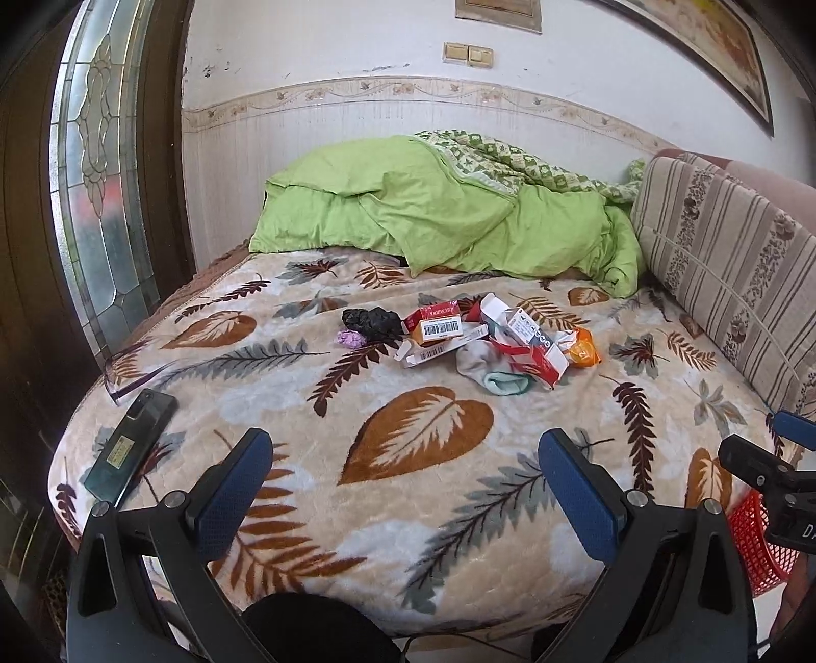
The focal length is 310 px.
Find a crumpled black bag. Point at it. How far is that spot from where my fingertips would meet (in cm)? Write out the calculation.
Where the fingertips would meet: pixel (406, 421), depth ≈ 13.1 cm
Crumpled black bag: pixel (371, 323), depth ≈ 42.5 cm
Forward = object depth - fingertip depth = 42.5 - 13.1 = 29.4 cm
Right of the fingertips ≈ -4.7 cm
Down from the fingertips ≈ -5.7 cm
Straight-line distance = √(forward² + right² + down²) = √(29.4² + (-4.7)² + (-5.7)²) = 30.3 cm
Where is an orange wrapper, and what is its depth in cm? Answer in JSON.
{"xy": [584, 348], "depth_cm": 38.1}
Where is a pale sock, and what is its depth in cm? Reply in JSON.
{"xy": [487, 375], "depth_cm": 36.7}
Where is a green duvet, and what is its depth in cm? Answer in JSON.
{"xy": [449, 214], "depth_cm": 69.0}
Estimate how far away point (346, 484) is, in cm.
24.8
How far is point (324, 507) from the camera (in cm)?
22.8
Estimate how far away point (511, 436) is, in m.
0.30
